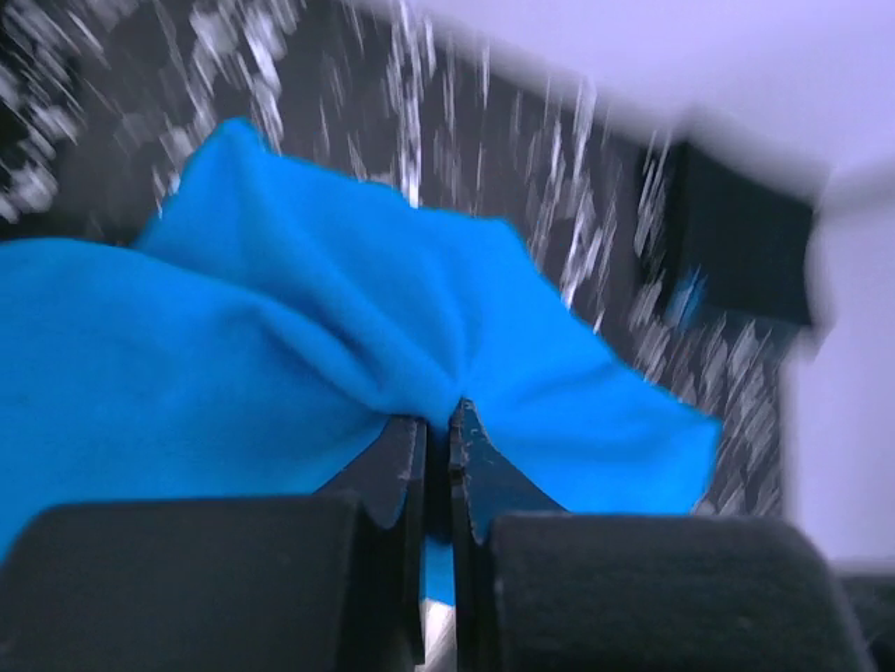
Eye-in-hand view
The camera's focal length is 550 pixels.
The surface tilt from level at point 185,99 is 0 degrees.
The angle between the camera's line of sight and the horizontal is 63 degrees.
